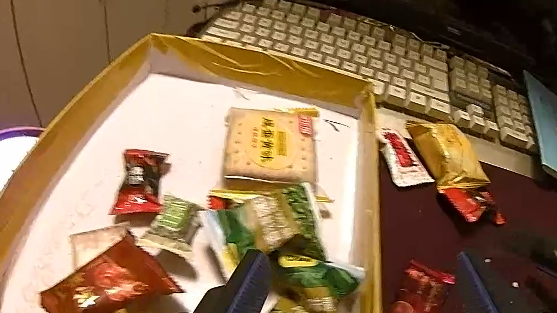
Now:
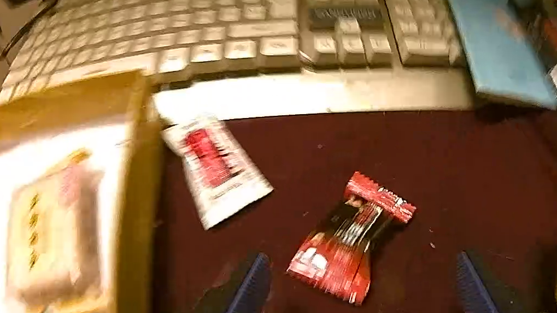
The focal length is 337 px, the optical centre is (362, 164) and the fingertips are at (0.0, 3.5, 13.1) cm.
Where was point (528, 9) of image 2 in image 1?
out of view
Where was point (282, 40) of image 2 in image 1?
[441, 103]
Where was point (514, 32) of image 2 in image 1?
out of view
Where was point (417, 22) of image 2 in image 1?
[512, 119]
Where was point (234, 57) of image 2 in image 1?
[414, 101]
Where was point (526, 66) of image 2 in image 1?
out of view
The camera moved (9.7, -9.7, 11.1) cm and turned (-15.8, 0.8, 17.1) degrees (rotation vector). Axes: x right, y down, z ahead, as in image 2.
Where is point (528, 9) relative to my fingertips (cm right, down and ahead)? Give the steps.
In image 1: out of view, so can't triangulate
Depth by eye ≈ 25.8 cm
Right of the camera ≈ 15.2 cm
Down from the camera ≈ -14.3 cm
Offset = (right, down, depth) - fingertips = (15.2, -14.3, 25.8) - (0.0, 3.5, 13.1) = (15.2, -17.8, 12.7) cm
Is that point where the fingertips would close? no
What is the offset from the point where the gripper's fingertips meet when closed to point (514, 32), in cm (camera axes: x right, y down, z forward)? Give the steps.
In image 1: out of view, so can't triangulate
Depth by eye ≈ 24.5 cm
Right of the camera ≈ 12.6 cm
Down from the camera ≈ -11.1 cm
Offset = (right, down, depth) - fingertips = (12.6, -11.1, 24.5) - (0.0, 3.5, 13.1) = (12.6, -14.6, 11.4) cm
Is that point where the fingertips would close? no
